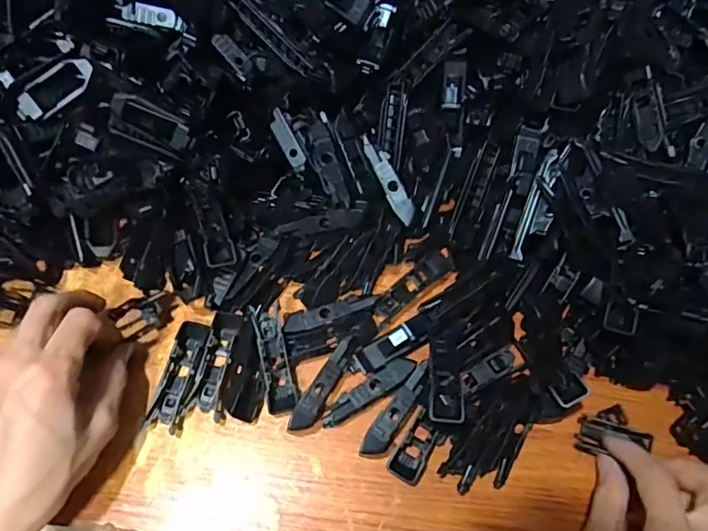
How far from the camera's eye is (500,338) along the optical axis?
336 mm

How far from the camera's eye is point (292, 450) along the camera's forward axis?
32.0cm

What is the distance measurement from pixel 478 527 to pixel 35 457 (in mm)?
238

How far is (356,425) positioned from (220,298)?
0.12m

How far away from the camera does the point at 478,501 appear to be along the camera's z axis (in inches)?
12.27

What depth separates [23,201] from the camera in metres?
0.30

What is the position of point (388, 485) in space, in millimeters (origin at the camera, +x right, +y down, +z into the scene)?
(20, 131, 315)

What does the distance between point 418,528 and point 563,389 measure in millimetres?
119

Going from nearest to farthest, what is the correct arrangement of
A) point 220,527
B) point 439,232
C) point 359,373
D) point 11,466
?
point 11,466 → point 220,527 → point 359,373 → point 439,232

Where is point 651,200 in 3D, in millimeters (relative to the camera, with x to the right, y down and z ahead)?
(192, -42, 341)

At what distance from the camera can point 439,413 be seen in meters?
0.30

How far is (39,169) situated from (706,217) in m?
0.40

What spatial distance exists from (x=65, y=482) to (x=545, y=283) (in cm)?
30.1

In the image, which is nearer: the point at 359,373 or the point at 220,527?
the point at 220,527

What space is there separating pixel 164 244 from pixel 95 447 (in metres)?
0.13

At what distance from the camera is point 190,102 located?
323 millimetres

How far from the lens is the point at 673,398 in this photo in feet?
1.11

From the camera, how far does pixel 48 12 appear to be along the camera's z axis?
30.7cm

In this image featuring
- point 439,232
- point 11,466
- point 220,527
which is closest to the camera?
point 11,466

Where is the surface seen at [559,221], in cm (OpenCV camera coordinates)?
(13.2, -2.9, 34.1)

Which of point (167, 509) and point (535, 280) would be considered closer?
point (167, 509)

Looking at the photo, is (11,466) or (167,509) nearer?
(11,466)

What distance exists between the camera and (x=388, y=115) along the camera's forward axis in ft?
1.21
